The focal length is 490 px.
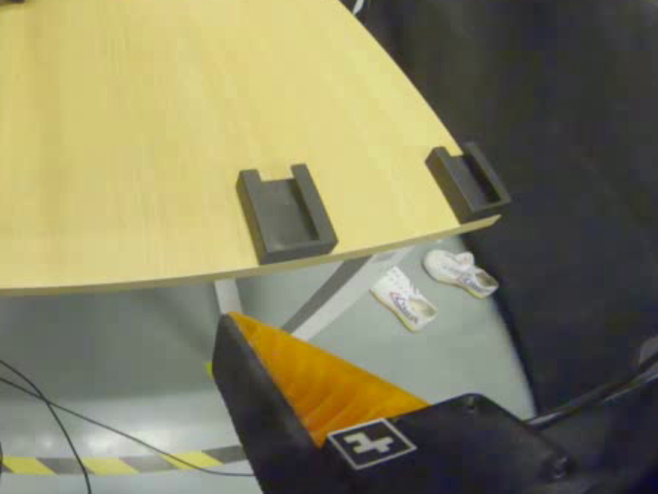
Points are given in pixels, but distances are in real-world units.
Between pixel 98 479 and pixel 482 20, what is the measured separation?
1.332 metres

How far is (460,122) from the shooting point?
3.625ft

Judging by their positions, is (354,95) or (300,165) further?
(354,95)

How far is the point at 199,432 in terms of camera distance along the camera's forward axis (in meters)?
0.965

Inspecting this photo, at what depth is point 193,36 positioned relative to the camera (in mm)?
438

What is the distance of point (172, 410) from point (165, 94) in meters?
0.829

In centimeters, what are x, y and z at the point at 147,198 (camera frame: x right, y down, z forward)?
(-13.2, -4.0, 32.5)

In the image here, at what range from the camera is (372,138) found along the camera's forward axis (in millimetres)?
431

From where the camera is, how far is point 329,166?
1.298 feet

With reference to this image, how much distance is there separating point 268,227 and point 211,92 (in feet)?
0.578

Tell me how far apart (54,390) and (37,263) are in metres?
0.793

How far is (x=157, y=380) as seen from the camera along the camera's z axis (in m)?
0.983

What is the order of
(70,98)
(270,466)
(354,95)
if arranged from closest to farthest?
(270,466) < (70,98) < (354,95)

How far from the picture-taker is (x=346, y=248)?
1.166 feet

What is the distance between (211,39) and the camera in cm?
44.4

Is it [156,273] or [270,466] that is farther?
[156,273]

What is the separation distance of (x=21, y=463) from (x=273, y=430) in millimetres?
998

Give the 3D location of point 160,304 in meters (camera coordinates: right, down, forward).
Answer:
(-0.382, 0.160, 1.066)

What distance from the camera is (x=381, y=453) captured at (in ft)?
0.301

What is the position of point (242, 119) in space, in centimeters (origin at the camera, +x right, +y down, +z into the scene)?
(-7.3, -12.5, 39.5)

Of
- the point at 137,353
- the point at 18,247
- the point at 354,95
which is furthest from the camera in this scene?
the point at 137,353

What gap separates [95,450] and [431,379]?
0.865 metres

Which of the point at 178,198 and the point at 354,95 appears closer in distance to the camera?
the point at 178,198
